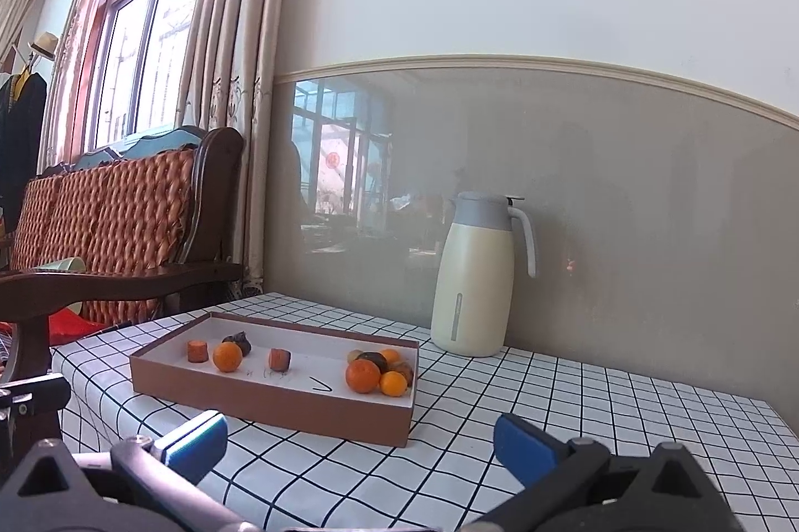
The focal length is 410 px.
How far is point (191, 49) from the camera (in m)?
0.94
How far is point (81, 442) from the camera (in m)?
0.49
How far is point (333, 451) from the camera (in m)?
0.39
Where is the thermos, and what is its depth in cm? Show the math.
Pixel: (475, 281)
Edges: (474, 357), (498, 194)
Apparent span = √((498 - 474)² + (357 - 194)²) = 165 px
Real span ≈ 27.4 cm
Distance = focal length × real span / apparent span = 410 × 27.4 / 165 = 68.1 cm
